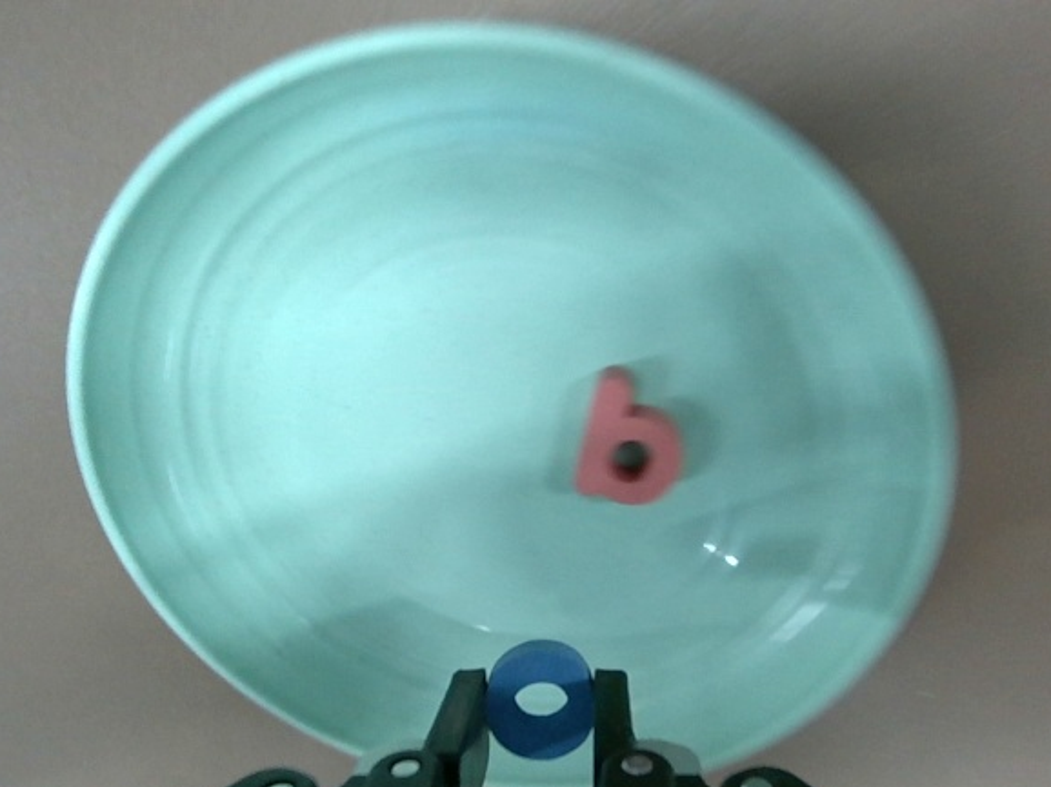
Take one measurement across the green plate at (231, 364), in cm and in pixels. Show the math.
True size ≈ 18.7 cm
Opposite edges: (66, 382), (951, 406)
Size in pixels = sqrt((951 - 66)^2 + (406 - 382)^2) = 885 px
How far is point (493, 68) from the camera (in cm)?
12.5
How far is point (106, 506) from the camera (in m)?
0.166
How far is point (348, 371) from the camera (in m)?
0.171
